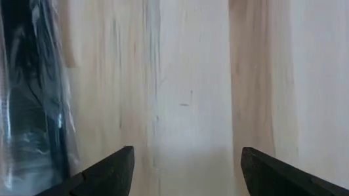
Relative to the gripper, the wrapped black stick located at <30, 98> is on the left.
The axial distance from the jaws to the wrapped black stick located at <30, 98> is 1.4cm.
